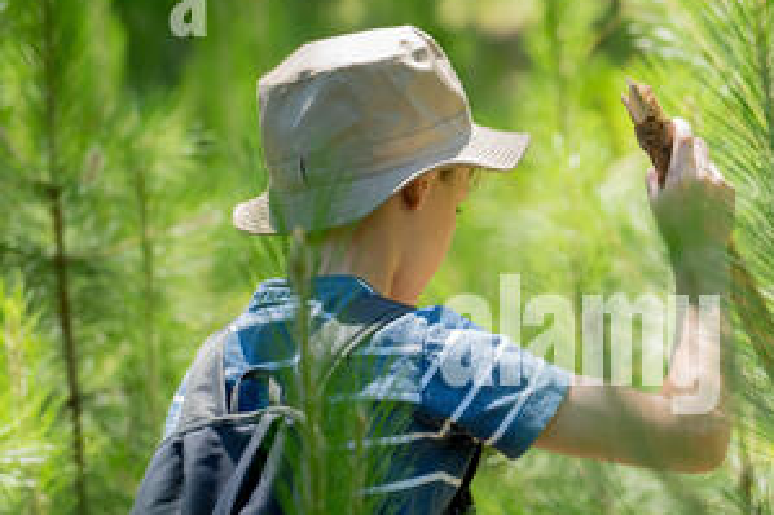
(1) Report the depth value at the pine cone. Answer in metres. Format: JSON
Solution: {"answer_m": 1.76}
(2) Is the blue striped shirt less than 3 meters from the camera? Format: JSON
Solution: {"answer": true}
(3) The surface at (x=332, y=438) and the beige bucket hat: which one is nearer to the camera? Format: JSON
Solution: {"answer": "surface at (x=332, y=438)"}
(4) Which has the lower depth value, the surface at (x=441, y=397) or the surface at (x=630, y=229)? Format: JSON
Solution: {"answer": "surface at (x=441, y=397)"}
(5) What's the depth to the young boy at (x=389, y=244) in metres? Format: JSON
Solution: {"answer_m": 1.88}
